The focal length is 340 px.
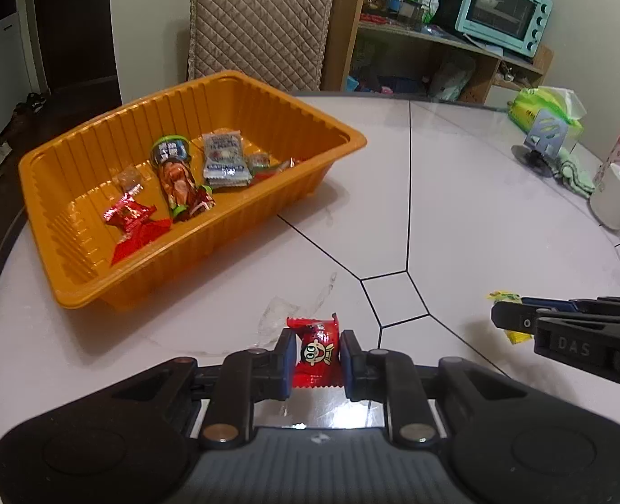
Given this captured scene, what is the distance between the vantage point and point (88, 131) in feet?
0.878

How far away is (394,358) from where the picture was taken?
0.322ft

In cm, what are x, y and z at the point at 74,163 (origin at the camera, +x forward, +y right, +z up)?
(27.0, -23.9, 8.9)

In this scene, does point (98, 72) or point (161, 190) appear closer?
point (161, 190)

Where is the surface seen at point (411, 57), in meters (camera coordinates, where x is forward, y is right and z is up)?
(1.245, 0.436, 0.850)

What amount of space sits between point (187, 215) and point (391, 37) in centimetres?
132.2

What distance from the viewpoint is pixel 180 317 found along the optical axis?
229mm

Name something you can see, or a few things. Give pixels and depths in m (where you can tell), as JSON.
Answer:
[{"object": "orange tray", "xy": [80, 285], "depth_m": 0.158}, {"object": "table", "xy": [463, 204], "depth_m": 0.357}, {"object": "red candy packet", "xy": [317, 353], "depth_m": 0.142}, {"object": "green tissue pack", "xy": [544, 105]}, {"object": "phone stand", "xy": [544, 136], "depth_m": 0.417}, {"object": "clear empty wrapper", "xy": [279, 314]}]

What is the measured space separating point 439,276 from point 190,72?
96.0cm

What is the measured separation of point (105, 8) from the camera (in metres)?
1.670

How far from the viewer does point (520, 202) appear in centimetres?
38.2

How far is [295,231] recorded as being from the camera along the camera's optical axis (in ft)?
0.971

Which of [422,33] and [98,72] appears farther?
[98,72]

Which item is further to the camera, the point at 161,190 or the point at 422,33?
the point at 422,33

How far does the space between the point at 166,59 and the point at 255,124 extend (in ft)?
3.328

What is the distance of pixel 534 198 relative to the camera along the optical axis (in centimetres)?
39.6

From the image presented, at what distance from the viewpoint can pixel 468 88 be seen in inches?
43.19

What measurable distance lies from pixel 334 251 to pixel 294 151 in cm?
12.1
